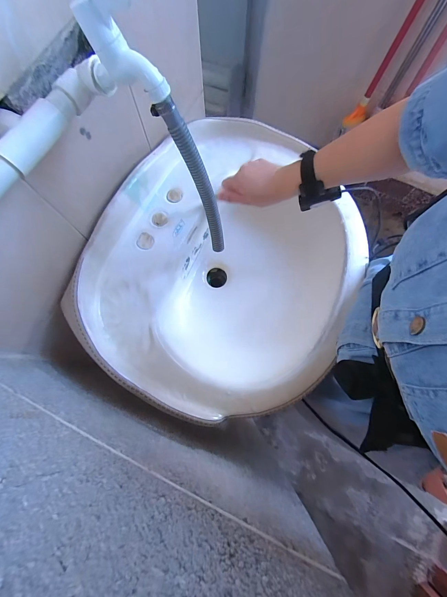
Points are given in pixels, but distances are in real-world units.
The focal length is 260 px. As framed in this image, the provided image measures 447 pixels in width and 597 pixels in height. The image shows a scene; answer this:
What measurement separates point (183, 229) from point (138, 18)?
290 millimetres

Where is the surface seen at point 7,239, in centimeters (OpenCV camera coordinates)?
(-25.5, -6.9, 31.1)

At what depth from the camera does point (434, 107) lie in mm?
246

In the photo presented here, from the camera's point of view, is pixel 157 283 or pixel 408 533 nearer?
pixel 157 283

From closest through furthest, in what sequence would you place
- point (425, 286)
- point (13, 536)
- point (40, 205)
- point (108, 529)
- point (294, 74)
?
point (13, 536) → point (108, 529) → point (425, 286) → point (40, 205) → point (294, 74)

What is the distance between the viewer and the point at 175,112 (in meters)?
0.263

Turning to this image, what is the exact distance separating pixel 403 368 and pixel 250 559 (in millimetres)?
204

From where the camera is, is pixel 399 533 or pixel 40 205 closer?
pixel 40 205

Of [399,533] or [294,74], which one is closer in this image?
[399,533]

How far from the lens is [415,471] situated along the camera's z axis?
0.337 meters

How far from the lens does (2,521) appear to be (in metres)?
0.146

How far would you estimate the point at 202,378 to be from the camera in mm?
429

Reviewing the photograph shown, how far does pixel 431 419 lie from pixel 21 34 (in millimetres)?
470

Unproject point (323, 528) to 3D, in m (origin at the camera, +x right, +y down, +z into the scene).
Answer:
(0.399, 0.921, 1.060)

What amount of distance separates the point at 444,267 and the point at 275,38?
133.3 centimetres

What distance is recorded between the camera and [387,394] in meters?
0.324

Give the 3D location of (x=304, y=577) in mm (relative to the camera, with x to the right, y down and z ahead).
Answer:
(70, 242, 229)

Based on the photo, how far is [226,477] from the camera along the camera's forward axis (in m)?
0.356

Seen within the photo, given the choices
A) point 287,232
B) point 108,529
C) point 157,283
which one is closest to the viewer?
point 108,529

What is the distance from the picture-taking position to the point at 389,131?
335 millimetres

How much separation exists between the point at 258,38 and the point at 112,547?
1474 mm

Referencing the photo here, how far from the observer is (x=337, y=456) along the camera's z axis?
3.613ft

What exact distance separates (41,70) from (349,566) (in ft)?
5.294
